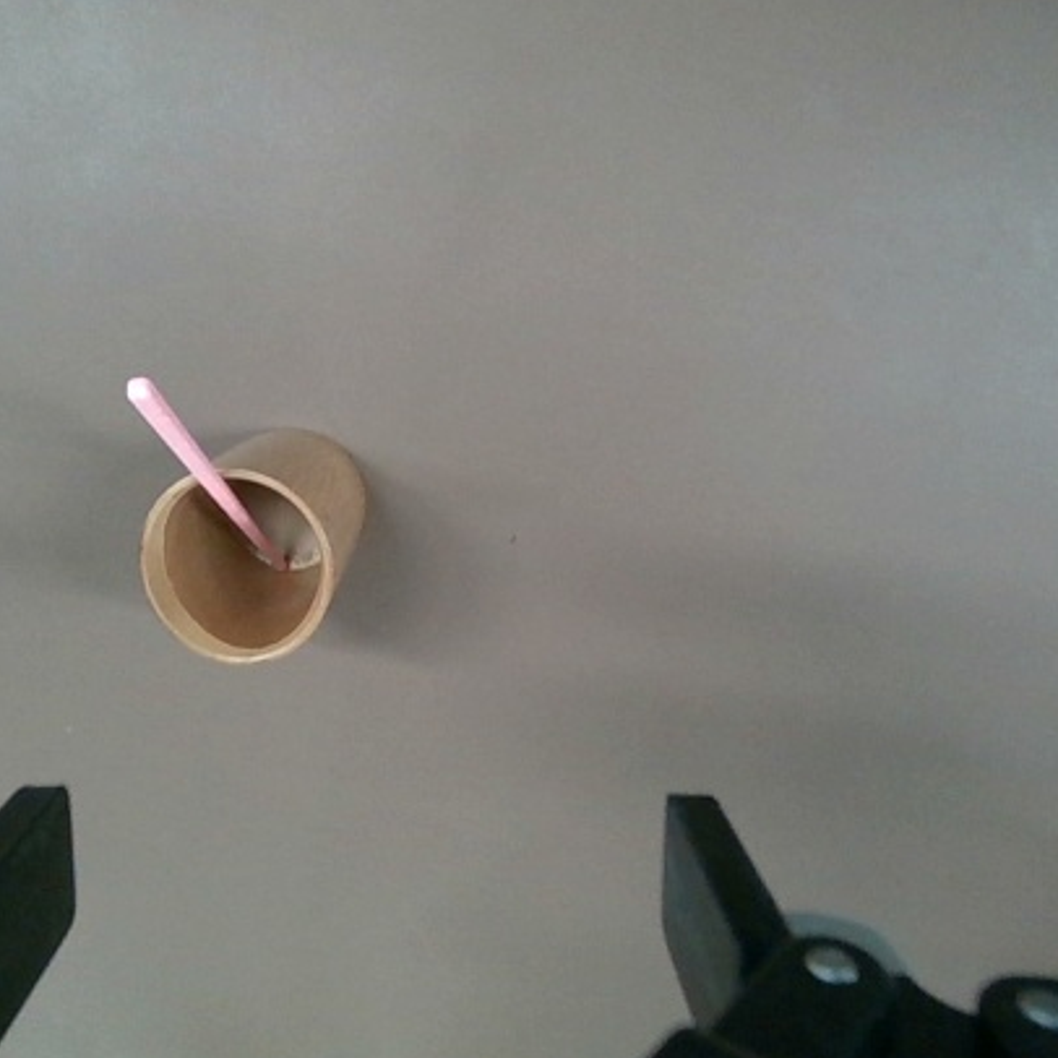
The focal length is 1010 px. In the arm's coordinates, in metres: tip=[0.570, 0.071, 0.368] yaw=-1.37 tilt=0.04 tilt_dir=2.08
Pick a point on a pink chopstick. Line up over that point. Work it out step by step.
Pink chopstick: pixel (139, 392)
Spot straight below the gripper: (443, 473)
Gap right in the picture ≈ -0.087 m
Gap up in the picture ≈ 0.060 m
Picture right, in the arm's axes = (cos(yaw), sin(yaw)) = (cos(-1.37), sin(-1.37)) = (0.199, -0.980)
Picture up, in the arm's axes = (-sin(yaw), cos(yaw)) = (0.980, 0.199)
Move = gap right × picture right + gap up × picture up = -0.087 × (0.199, -0.980) + 0.060 × (0.980, 0.199) = (0.041, 0.097) m
New position = tip + move = (0.570, 0.071) + (0.041, 0.097) = (0.611, 0.168) m
Length of the move = √(0.041² + 0.097²) = 0.105 m
Lined up already (within 0.02 m)? 0.105 ≥ 0.02, so no
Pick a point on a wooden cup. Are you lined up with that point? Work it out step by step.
Wooden cup: pixel (233, 608)
Spot straight below the gripper: (443, 473)
Gap right in the picture ≈ -0.095 m
Gap up in the picture ≈ -0.050 m
Picture right, in the arm's axes = (cos(yaw), sin(yaw)) = (cos(-1.37), sin(-1.37)) = (0.199, -0.980)
Picture up, in the arm's axes = (-sin(yaw), cos(yaw)) = (0.980, 0.199)
Move = gap right × picture right + gap up × picture up = -0.095 × (0.199, -0.980) + (-0.050) × (0.980, 0.199) = (-0.068, 0.083) m
New position = tip + move = (0.570, 0.071) + (-0.068, 0.083) = (0.502, 0.154) m
Length of the move = √((-0.068)² + 0.083²) = 0.107 m
Lined up (within 0.02 m)? 0.107 ≥ 0.02, so no
